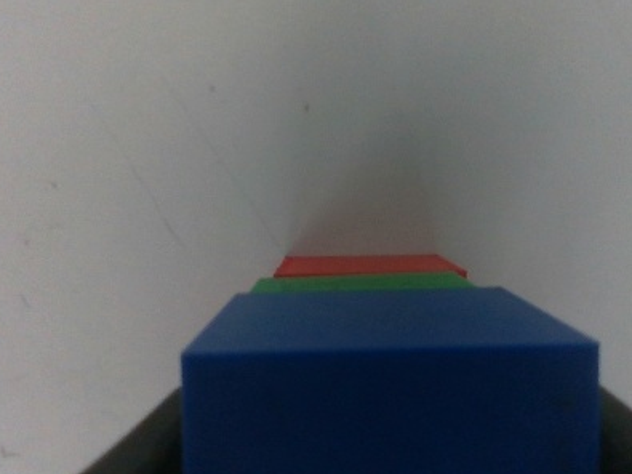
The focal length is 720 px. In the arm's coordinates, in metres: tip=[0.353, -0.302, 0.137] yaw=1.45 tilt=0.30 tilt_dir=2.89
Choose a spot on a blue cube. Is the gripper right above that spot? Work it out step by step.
Blue cube: pixel (392, 407)
Going straight down, the gripper lands at: (389, 424)
Offset right in the picture ≈ 0.000 m
Offset up in the picture ≈ 0.010 m
Picture right, in the arm's axes = (cos(yaw), sin(yaw)) = (cos(1.45), sin(1.45)) = (0.121, 0.993)
Picture up, in the arm's axes = (-sin(yaw), cos(yaw)) = (-0.993, 0.121)
Move = offset right * picture right + offset up * picture up = 0.000 * (0.121, 0.993) + 0.010 * (-0.993, 0.121) = (-0.010, 0.001) m
Goal = tip + move = (0.353, -0.302) + (-0.010, 0.001) = (0.343, -0.301) m
Distance to move = sqrt((-0.010)^2 + 0.001^2) = 0.010 m
Lined up (within 0.02 m)? 0.010 < 0.02, so yes
